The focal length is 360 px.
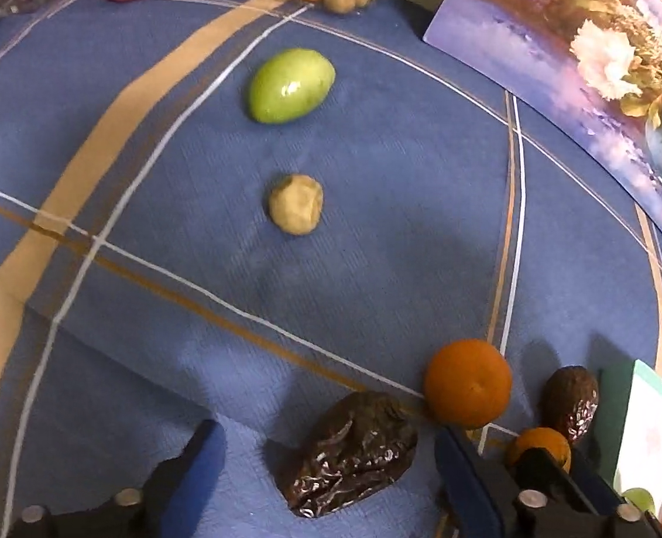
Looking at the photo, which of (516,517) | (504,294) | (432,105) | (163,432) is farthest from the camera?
(432,105)

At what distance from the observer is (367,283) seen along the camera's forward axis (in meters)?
0.158

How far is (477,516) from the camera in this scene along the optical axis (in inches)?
2.80

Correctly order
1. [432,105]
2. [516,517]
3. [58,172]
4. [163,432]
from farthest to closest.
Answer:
[432,105] → [58,172] → [163,432] → [516,517]

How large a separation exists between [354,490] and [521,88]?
34.2 cm

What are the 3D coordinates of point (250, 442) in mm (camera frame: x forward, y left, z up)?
(120, 30, -64)

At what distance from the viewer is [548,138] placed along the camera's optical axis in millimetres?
263

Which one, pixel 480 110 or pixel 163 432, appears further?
pixel 480 110

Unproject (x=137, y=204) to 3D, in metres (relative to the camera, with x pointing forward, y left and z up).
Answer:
(0.143, 0.086, 0.032)

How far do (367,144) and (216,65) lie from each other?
10.5 cm

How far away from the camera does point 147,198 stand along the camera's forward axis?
0.478ft

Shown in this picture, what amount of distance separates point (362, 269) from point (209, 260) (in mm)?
66

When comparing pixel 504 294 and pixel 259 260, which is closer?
pixel 259 260

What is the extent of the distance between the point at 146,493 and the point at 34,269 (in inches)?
4.63

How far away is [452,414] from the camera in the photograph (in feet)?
0.416

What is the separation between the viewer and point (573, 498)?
0.088 meters

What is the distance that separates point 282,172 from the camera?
0.168m

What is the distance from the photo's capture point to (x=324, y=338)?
0.143 m

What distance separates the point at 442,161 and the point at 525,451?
0.532 ft

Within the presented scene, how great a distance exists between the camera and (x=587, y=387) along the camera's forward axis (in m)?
0.144

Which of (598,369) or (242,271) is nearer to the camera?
(242,271)

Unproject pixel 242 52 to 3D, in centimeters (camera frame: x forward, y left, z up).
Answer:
(19.7, 5.6, 14.3)

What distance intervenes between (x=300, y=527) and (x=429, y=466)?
61mm
